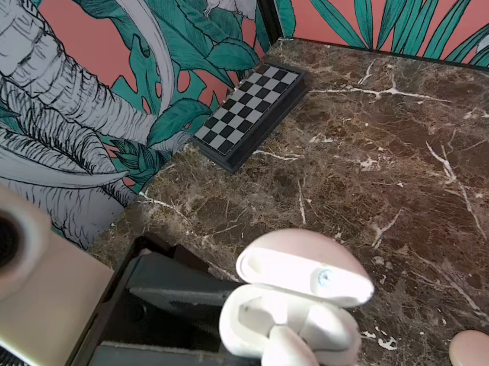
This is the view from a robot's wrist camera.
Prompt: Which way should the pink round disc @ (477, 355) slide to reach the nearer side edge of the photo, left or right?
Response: Right

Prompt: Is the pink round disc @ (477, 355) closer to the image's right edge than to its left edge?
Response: Yes

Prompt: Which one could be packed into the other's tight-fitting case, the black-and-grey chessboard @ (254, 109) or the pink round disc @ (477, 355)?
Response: The pink round disc

